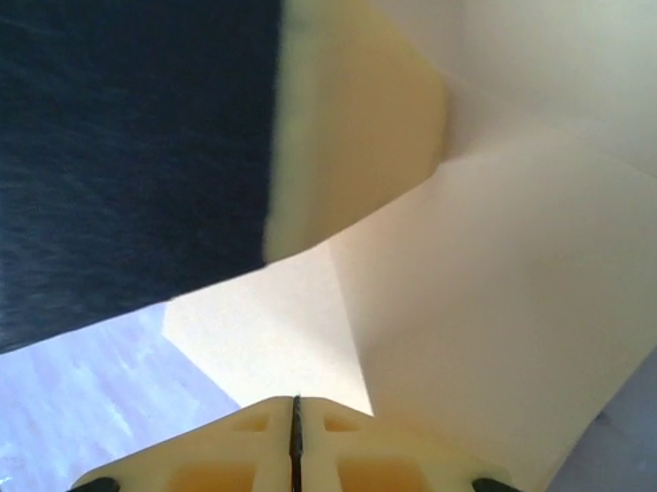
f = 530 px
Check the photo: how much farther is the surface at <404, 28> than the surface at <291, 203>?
about 2.8 centimeters

